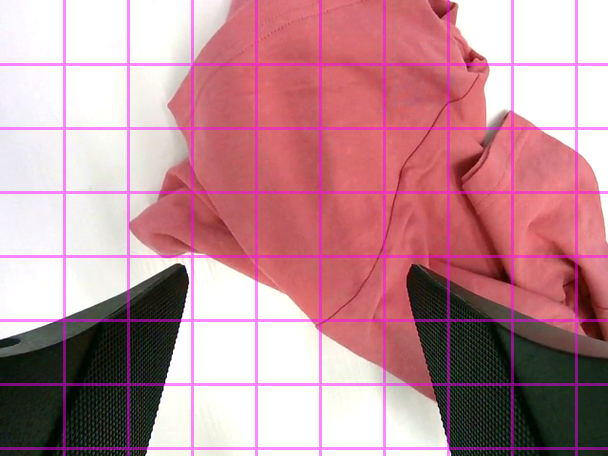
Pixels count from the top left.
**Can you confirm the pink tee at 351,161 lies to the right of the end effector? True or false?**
true

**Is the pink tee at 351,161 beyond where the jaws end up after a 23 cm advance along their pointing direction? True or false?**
false

